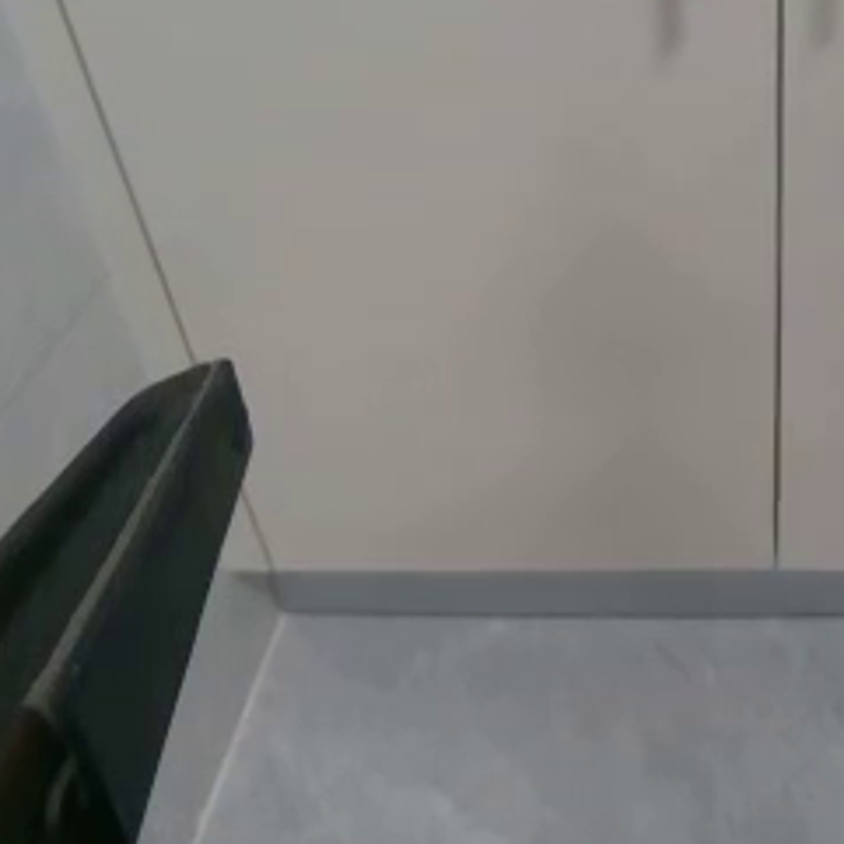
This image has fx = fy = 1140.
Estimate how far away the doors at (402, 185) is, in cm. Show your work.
Actual size ~ 40.5 cm
Edge pixels: (131, 185), (775, 185)
Size in pixels = 775 - 131 = 644 px
Depth = focal length * actual size / size in pixels = 1140 * 40.5 / 644 = 71.7 cm
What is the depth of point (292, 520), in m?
0.91
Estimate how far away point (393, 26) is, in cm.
64.7
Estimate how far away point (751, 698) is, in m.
0.95
